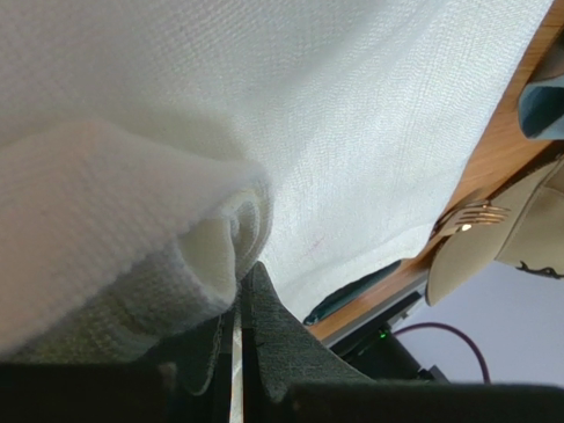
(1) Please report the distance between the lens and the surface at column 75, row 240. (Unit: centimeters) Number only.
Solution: 7.2
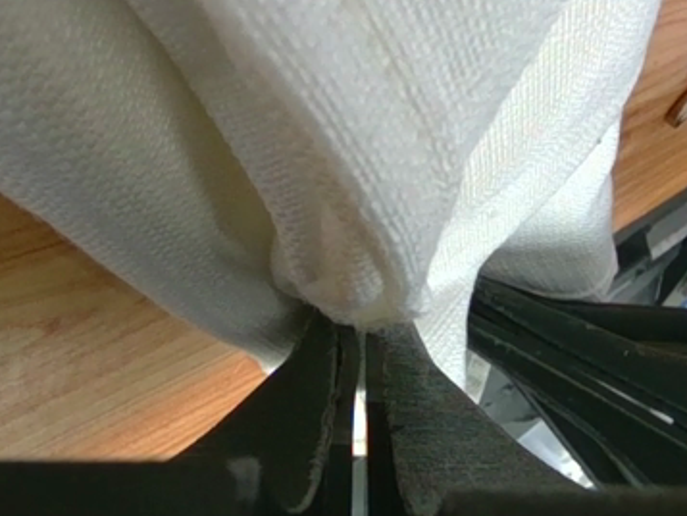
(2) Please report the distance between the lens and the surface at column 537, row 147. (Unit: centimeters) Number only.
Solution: 13.2
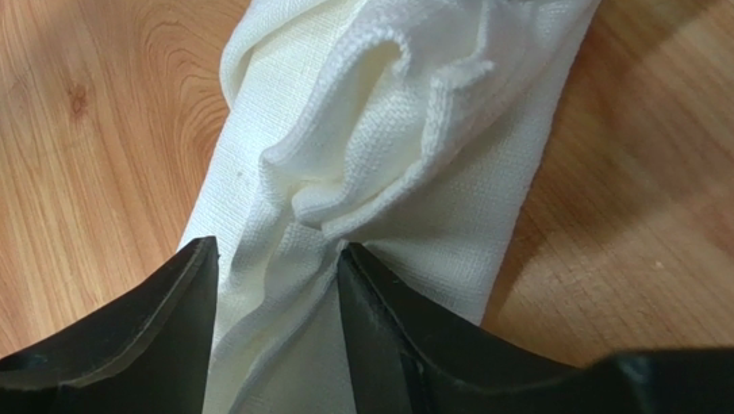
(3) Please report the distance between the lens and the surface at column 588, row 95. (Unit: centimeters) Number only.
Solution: 14.0
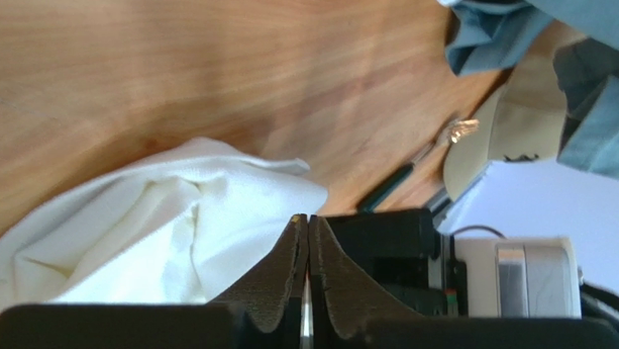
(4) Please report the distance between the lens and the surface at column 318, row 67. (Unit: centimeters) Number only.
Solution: 23.3
